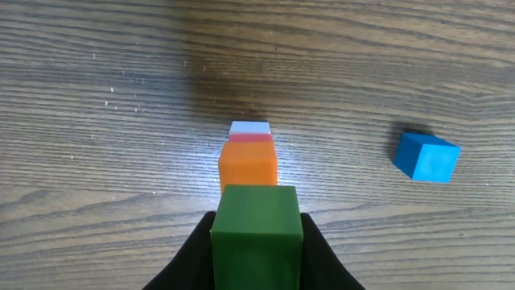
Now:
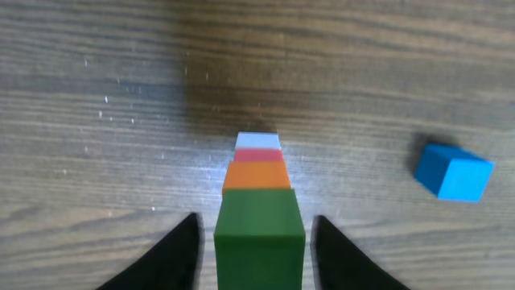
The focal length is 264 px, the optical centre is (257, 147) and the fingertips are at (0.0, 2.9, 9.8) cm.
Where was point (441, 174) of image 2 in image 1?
[415, 158]
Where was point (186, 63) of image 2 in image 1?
[185, 56]
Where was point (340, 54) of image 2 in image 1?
[324, 49]
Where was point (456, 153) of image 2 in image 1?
[430, 140]
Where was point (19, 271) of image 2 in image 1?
[26, 252]
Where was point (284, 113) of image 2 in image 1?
[274, 103]
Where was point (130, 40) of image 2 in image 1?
[135, 35]
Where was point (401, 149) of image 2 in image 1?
[380, 136]
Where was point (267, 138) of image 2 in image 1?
[259, 126]
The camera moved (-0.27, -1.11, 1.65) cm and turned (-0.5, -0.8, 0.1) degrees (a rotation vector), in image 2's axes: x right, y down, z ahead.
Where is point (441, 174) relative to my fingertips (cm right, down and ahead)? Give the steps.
Same point in image 1: (415, 158)
Lens distortion: small
Corrected for the turn = (415, 158) rotated by (0.5, 0.8, -0.1) degrees = (420, 155)
Disparity in x = 420 − 441 = -21 px
Pixels from centre = 420 − 257 = 163 px
Depth = (focal length × move right − pixels from centre × move ahead) / disparity = (264 × (-0.27) − 163 × 1.65) / (-21) = (-71.28 − 268.95) / (-21) = -340.23 / (-21) = 16.2 cm
Right of the camera = (x − centre x) × depth / focal length = (441 − 257) × 16.2 / 264 = 11.3 cm
Down from the camera = (y − centre y) × depth / focal length = (174 − 147) × 16.2 / 264 = 1.7 cm
From the fingertips = (right, down, depth) − fingertips = (11.3, 1.7, 16.2) − (0.0, 2.9, 9.8) = (11.3, -1.2, 6.4) cm
Between the fingers? no
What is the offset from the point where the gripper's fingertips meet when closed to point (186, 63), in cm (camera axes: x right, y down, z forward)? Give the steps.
Same point in image 1: (185, 56)
Lens distortion: small
Corrected for the turn = (185, 56) rotated by (0.5, 0.8, -0.1) degrees = (189, 54)
Disparity in y = 54 − 63 = -9 px, too small to triangulate
Depth by eye ≈ 15.7 cm
Right of the camera = (x − centre x) × depth / focal length = (186 − 257) × 15.7 / 264 = -4.2 cm
Down from the camera = (y − centre y) × depth / focal length = (63 − 147) × 15.7 / 264 = -5.0 cm
From the fingertips = (right, down, depth) − fingertips = (-4.2, -5.0, 15.7) − (0.0, 2.9, 9.8) = (-4.2, -7.9, 5.9) cm
Between the fingers? no
